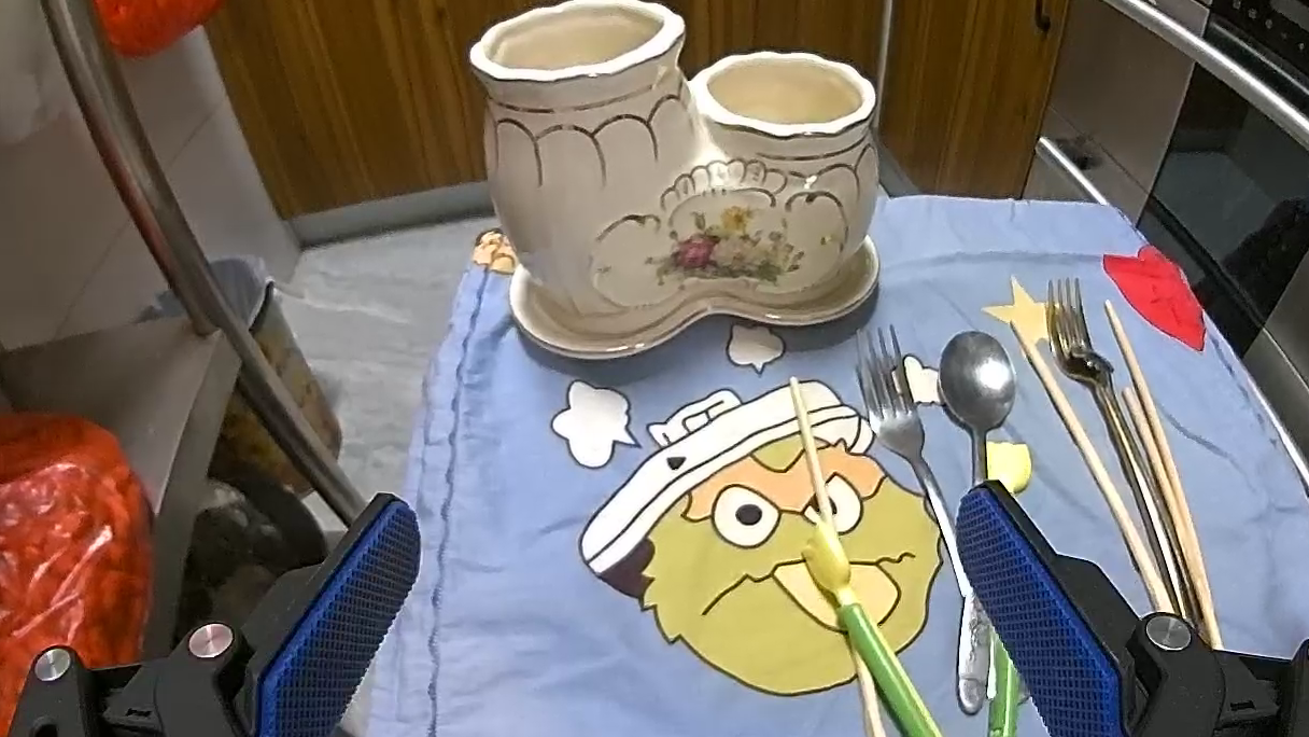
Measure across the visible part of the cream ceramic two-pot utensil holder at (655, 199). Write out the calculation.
True size ≈ 15.9 cm
Edges: (492, 193), (871, 137)
Size in the image = √((871 − 492)² + (193 − 137)²) = 383 px
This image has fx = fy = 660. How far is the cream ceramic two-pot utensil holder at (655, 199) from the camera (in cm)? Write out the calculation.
Distance from the camera = focal length × true size / size in the image = 660 × 15.9 / 383 = 27.4 cm
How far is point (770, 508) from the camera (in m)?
0.266
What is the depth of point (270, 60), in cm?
93.7
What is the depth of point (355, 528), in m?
0.093
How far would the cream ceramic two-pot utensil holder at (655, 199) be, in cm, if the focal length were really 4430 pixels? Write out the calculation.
Distance from the camera = focal length × true size / size in the image = 4430 × 15.9 / 383 = 183.9 cm
